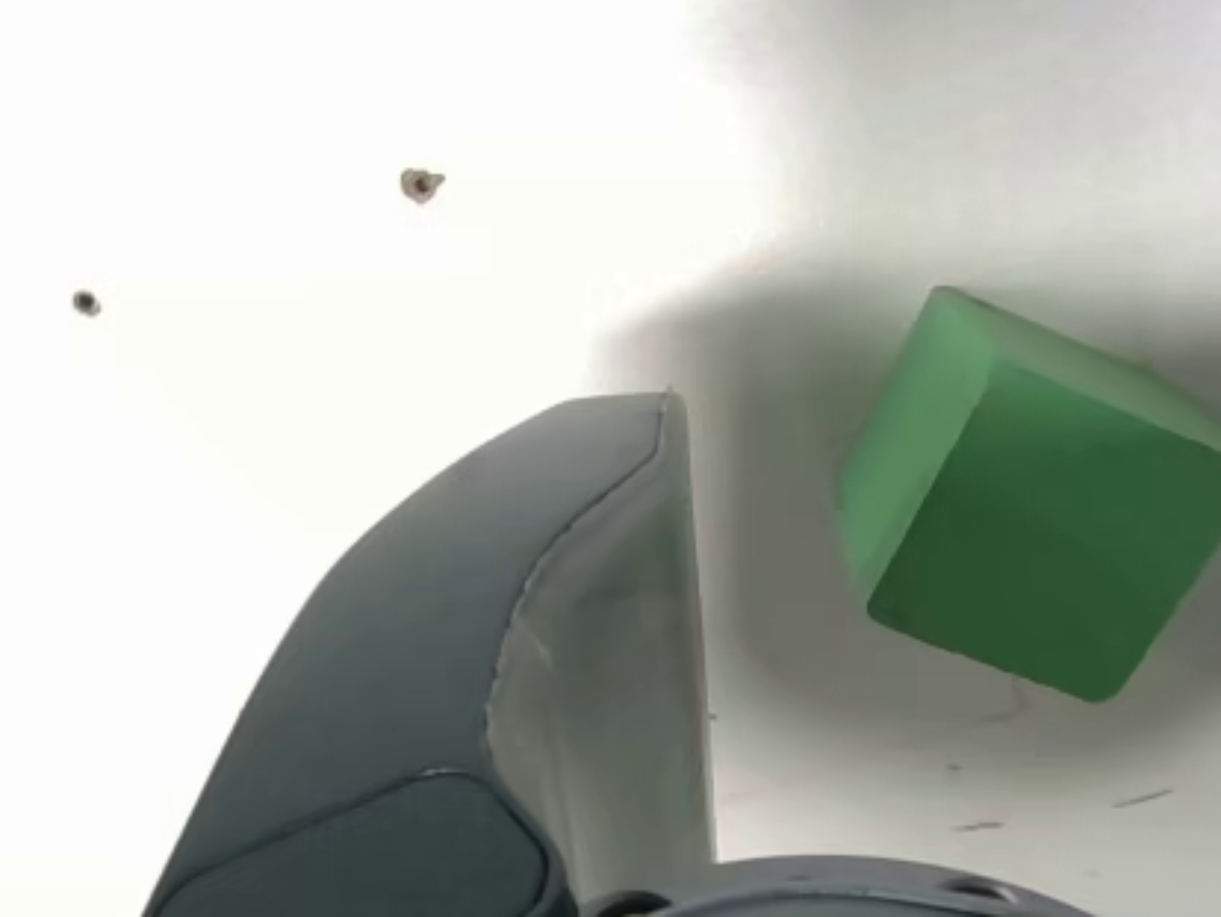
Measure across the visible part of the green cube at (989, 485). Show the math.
True size: about 5.2 cm
Edges: (868, 428), (1193, 582)
Size in pixels = sqrt((1193 - 868)^2 + (582 - 428)^2) = 360 px
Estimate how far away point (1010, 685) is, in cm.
20.9
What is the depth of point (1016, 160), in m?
0.172
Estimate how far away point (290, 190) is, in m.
0.174
